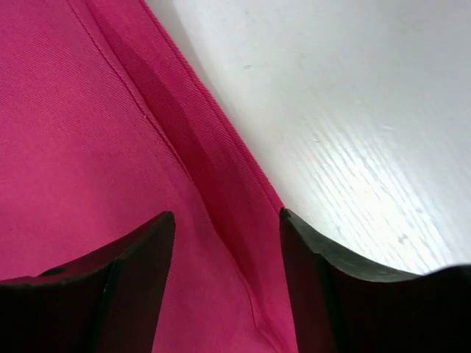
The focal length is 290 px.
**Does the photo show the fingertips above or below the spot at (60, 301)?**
above

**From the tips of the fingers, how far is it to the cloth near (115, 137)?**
~96 mm

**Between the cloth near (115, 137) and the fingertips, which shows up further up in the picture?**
the cloth near (115, 137)

